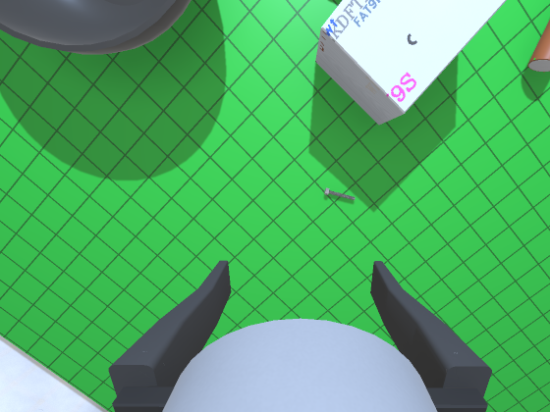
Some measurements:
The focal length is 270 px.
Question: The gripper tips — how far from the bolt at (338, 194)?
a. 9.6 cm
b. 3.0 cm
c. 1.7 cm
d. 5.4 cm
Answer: a.

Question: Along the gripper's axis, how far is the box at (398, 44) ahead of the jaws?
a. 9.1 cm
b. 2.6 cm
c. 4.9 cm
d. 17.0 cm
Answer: c.

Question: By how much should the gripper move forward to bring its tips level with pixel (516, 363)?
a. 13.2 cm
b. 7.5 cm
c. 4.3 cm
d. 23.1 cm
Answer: b.

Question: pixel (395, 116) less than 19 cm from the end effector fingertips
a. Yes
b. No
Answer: a.

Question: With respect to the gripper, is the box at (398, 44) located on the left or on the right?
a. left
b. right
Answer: b.

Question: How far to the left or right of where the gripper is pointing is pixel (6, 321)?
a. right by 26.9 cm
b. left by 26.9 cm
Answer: b.

